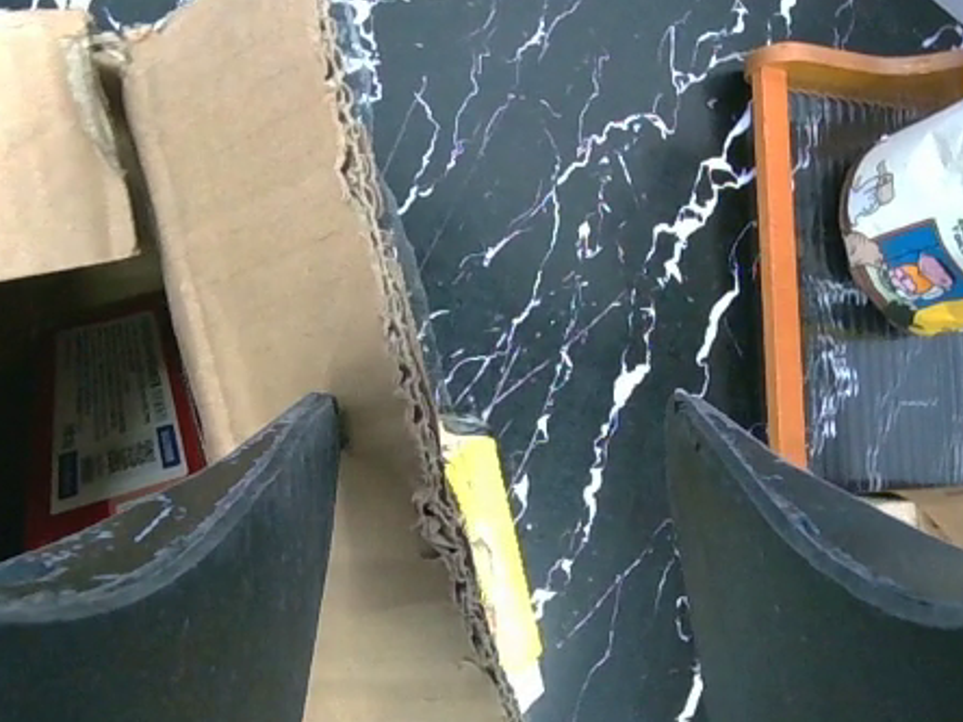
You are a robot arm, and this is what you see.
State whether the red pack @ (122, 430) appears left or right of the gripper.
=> Left.
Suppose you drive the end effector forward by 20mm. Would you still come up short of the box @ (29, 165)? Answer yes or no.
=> Yes.
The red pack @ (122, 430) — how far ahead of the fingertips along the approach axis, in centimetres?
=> About 5.7cm.
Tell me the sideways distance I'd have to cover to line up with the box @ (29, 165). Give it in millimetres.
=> Left by 93mm.
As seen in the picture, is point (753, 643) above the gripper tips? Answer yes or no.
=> No.
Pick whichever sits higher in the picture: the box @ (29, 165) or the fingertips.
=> The box @ (29, 165).
